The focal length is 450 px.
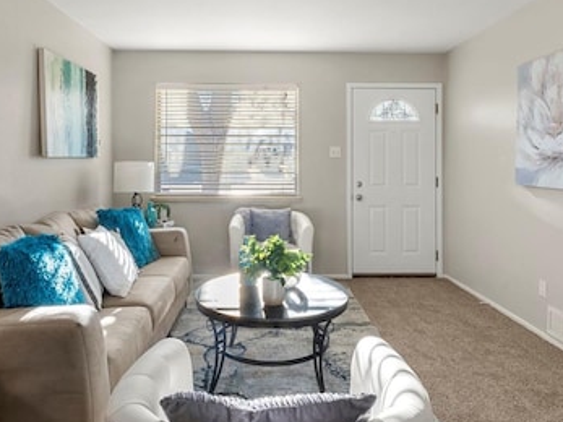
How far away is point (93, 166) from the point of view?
4.11 metres

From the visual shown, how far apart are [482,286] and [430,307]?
2.01 feet

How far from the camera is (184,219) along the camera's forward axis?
471cm

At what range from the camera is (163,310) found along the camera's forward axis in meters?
2.75

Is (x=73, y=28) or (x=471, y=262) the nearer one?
(x=73, y=28)

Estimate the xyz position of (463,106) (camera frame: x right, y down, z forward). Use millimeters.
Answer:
(1769, -1033, 4333)

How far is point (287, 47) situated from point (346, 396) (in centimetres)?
394

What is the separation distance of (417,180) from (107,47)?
346cm

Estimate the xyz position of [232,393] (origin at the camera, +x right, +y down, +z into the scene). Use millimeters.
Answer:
(-254, 934, 2452)

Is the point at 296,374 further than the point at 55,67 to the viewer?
No

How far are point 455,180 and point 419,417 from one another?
3.96 meters

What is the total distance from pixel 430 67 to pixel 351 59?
2.79ft

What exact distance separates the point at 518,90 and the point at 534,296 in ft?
4.95

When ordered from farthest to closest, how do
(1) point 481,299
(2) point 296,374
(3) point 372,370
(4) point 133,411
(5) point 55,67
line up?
1. (1) point 481,299
2. (5) point 55,67
3. (2) point 296,374
4. (3) point 372,370
5. (4) point 133,411

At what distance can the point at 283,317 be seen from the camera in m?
2.17

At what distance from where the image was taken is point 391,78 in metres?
4.65

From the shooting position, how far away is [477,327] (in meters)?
3.45

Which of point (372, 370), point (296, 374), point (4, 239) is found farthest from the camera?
point (296, 374)

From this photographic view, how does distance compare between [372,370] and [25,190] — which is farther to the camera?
[25,190]

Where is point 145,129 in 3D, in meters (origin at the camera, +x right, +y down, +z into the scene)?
(-1.42, -0.87, 4.63)

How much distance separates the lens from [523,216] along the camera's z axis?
134 inches

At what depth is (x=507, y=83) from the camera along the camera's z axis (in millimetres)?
3541

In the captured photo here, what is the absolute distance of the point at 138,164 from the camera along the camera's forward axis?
164 inches
